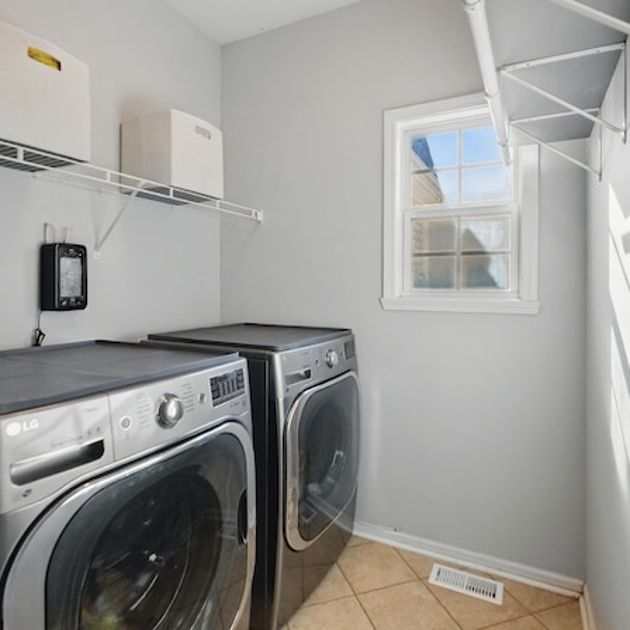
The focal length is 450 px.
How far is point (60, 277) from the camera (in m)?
1.772
